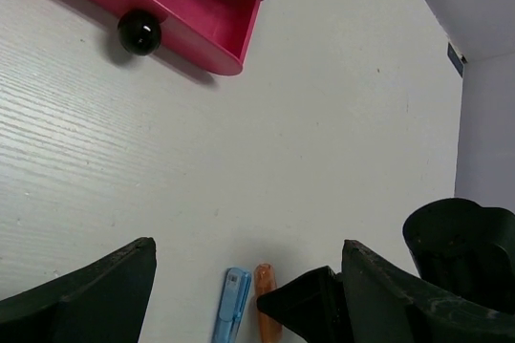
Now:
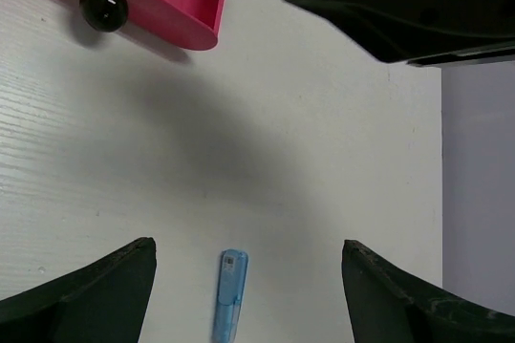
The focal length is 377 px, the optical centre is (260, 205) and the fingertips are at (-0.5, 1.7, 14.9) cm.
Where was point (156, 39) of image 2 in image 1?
[185, 62]
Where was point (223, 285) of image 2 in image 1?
[224, 302]
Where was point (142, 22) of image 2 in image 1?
[174, 47]
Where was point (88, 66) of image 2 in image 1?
[120, 85]
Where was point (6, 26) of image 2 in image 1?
[48, 45]
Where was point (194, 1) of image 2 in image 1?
[224, 30]
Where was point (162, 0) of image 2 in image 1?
[193, 29]
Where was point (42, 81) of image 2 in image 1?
[76, 97]
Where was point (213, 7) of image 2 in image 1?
[241, 37]
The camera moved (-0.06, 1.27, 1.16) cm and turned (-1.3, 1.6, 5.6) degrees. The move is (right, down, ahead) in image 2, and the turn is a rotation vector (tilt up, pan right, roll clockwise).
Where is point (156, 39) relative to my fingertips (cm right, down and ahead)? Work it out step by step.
Match in image 1: (185, 62)
Lens distortion: small
Corrected for the turn = (185, 62) rotated by (1.3, -1.6, -5.6) degrees = (159, 60)
Shift in y = 60 − 39 = 21 px
Pixels from centre = 60 − 205 = -145 px
Depth = (focal length × move down − pixels from centre × move ahead) ÷ shift = (377 × 1.27 − (-145) × 1.16) ÷ 21 = (478.79 − (-168.2)) ÷ 21 = 646.99 ÷ 21 = 30.8 cm
Right of the camera ≈ -8.6 cm
Down from the camera ≈ -13.7 cm
From the fingertips = (right, down, depth) − fingertips = (-8.6, -13.7, 30.8) − (-0.5, 1.7, 14.9) = (-8.1, -15.4, 15.9) cm
Between the fingers? no
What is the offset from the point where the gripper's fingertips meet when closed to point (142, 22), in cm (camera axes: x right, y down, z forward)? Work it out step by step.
Match in image 1: (174, 47)
Lens distortion: small
Corrected for the turn = (174, 47) rotated by (1.3, -1.6, -5.6) degrees = (146, 46)
Shift in y = 46 − 22 = 24 px
Pixels from centre = 46 − 205 = -159 px
Depth = (focal length × move down − pixels from centre × move ahead) ÷ shift = (377 × 1.27 − (-159) × 1.16) ÷ 24 = (478.79 − (-184.44)) ÷ 24 = 663.23 ÷ 24 = 27.6 cm
Right of the camera ≈ -8.7 cm
Down from the camera ≈ -13.6 cm
From the fingertips = (right, down, depth) − fingertips = (-8.7, -13.6, 27.6) − (-0.5, 1.7, 14.9) = (-8.2, -15.3, 12.7) cm
Between the fingers? no
